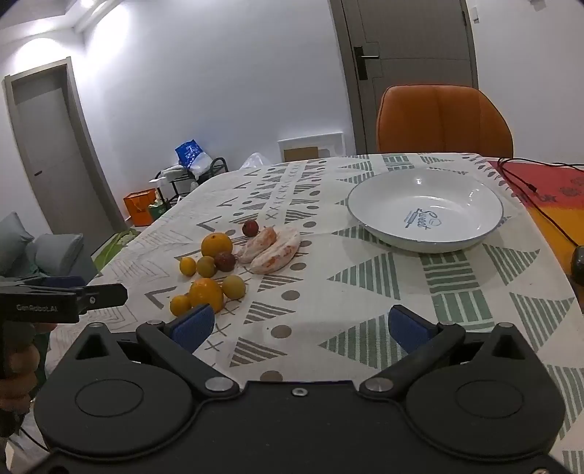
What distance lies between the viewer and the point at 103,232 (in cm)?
231.7

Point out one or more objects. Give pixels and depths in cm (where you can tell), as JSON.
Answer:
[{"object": "white plate", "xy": [425, 209], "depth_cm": 35.7}, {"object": "black cable", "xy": [531, 187]}]

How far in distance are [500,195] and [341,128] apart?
1.53 meters

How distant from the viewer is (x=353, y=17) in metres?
1.25

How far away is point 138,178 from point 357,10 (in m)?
2.37

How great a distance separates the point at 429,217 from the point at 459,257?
0.09 metres

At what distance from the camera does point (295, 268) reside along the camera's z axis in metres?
0.31

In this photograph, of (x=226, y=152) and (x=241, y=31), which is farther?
(x=226, y=152)

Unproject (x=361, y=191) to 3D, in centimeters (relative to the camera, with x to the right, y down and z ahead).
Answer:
(8.7, -7.1, 37.7)

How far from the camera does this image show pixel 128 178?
2.32 meters

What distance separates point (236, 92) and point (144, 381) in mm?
2020

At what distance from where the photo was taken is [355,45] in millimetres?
1359

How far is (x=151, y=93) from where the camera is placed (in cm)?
177.8

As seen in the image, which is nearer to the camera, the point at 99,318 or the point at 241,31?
the point at 99,318

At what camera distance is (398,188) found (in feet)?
1.28

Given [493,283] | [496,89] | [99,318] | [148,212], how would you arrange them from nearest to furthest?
[493,283] < [99,318] < [496,89] < [148,212]

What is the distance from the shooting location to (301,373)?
0.20 metres

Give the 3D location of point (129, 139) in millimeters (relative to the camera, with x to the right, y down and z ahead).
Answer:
(-1602, -956, 2058)
